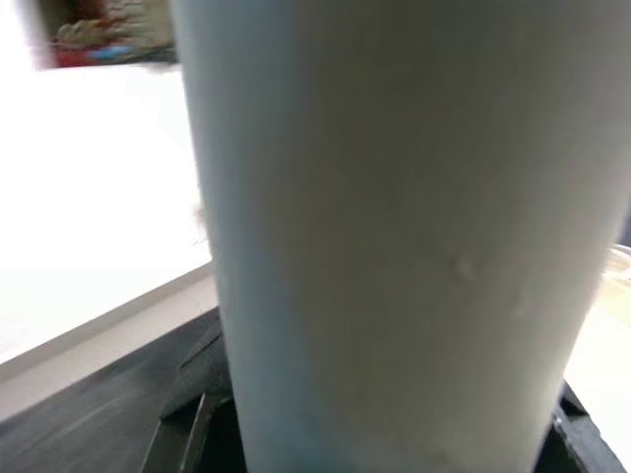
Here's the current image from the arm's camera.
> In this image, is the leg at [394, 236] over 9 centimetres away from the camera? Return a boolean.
False
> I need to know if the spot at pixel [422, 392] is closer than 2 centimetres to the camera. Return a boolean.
False
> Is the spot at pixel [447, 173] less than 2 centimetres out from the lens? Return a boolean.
False
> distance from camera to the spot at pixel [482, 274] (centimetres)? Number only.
4.8
